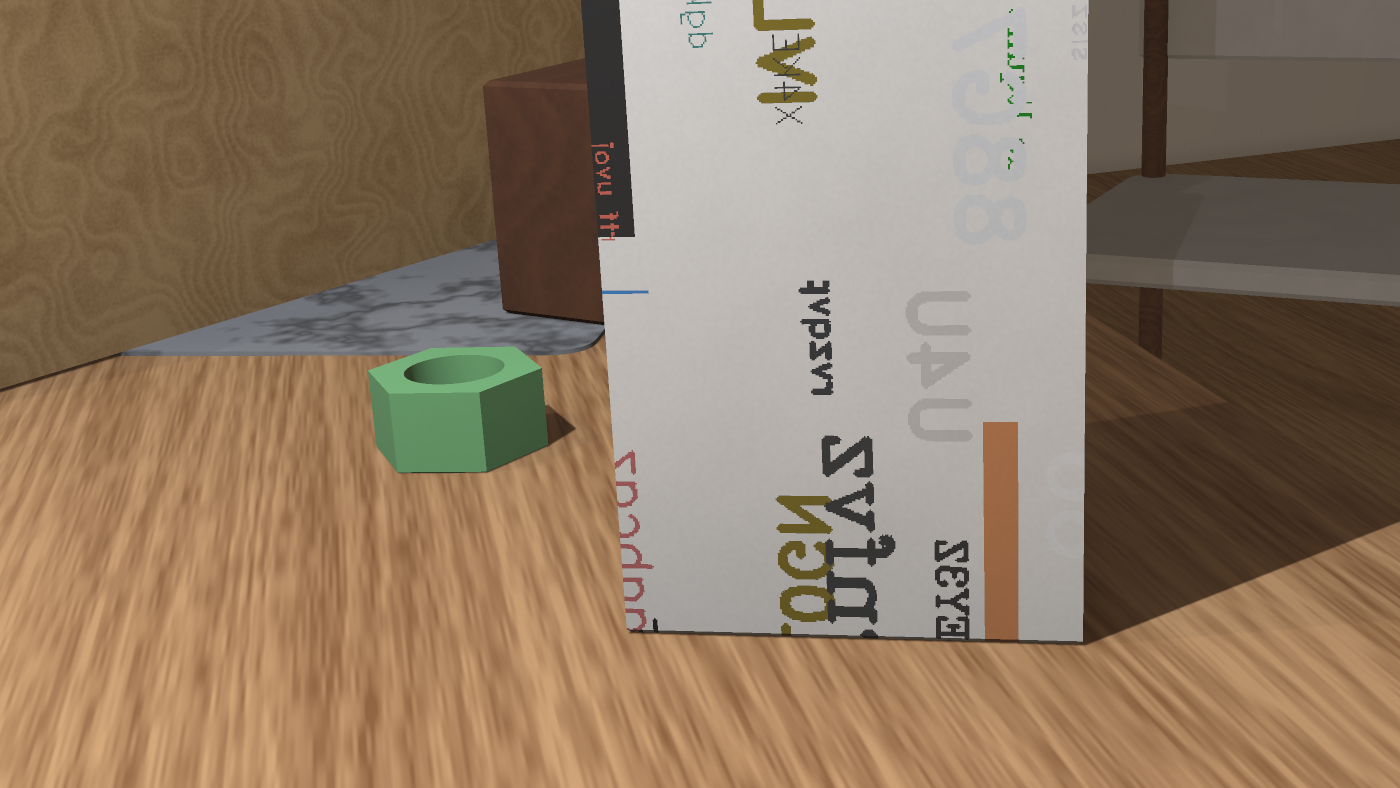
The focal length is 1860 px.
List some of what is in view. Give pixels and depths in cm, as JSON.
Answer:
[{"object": "nut", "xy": [458, 412], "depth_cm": 36.9}]

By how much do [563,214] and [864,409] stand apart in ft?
0.665

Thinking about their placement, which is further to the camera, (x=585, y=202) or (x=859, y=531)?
(x=585, y=202)

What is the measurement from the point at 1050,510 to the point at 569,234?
0.706 ft

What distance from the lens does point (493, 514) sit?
13.78 inches

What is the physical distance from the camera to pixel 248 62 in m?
0.489

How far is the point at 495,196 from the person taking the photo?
18.74 inches

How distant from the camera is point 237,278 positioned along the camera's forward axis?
1.629 ft

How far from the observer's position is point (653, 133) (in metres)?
0.270

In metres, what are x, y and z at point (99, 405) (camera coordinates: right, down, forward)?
(-0.140, 0.003, 0.431)

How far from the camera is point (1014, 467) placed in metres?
0.276

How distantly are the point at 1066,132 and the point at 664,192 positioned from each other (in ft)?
0.191

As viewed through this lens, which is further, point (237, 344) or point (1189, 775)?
point (237, 344)

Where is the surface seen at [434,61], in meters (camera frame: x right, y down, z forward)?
(-0.078, -0.097, 0.542)

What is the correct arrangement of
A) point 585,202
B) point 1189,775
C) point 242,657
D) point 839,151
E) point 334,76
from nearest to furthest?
point 1189,775, point 839,151, point 242,657, point 585,202, point 334,76

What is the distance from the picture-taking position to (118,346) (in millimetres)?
470

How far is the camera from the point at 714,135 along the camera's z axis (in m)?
0.268

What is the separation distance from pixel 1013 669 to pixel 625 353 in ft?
0.246
